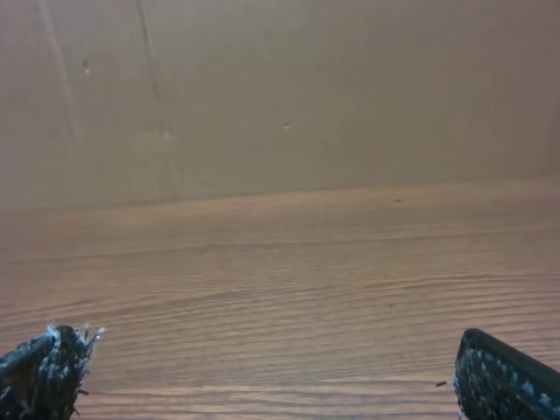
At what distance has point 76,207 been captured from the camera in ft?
2.14

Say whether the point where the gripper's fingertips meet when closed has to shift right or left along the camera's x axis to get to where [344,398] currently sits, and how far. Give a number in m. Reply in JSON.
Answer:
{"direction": "right", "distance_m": 0.051}

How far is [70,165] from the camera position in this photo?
0.62 metres

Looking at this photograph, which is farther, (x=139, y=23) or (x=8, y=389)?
(x=139, y=23)

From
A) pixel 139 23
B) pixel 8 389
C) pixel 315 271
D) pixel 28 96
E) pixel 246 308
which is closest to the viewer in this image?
pixel 8 389

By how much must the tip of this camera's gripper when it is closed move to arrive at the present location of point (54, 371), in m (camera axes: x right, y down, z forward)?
(-0.047, 0.000, -0.014)

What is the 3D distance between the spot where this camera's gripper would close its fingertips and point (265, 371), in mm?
241

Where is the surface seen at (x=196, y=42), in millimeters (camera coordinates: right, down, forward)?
(-122, -244, 547)

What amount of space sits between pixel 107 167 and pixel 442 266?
1.726 feet

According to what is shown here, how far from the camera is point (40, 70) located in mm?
561

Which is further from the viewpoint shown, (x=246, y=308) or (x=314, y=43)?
(x=314, y=43)

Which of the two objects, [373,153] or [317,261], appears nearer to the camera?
[317,261]

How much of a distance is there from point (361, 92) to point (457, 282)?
31.9cm

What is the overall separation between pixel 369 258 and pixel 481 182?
0.976 ft

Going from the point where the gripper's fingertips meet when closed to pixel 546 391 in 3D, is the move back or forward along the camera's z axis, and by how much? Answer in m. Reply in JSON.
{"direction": "back", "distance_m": 0.027}

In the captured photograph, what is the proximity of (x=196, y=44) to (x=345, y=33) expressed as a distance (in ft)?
0.71

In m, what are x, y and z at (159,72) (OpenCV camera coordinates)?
(-0.182, -0.206, 0.564)

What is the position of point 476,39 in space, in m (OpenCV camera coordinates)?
(0.284, -0.247, 0.546)

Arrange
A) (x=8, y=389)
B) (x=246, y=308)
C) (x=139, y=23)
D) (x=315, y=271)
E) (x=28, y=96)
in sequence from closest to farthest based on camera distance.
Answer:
(x=8, y=389)
(x=246, y=308)
(x=315, y=271)
(x=139, y=23)
(x=28, y=96)

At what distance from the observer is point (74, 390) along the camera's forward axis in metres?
0.09

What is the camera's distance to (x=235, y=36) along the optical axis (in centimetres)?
54.4

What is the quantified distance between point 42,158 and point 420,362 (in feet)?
2.06

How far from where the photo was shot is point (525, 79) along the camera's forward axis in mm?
571

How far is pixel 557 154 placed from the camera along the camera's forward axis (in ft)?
2.03

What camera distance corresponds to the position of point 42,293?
433 mm

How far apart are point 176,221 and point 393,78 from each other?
1.287 ft

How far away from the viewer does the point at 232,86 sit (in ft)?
1.88
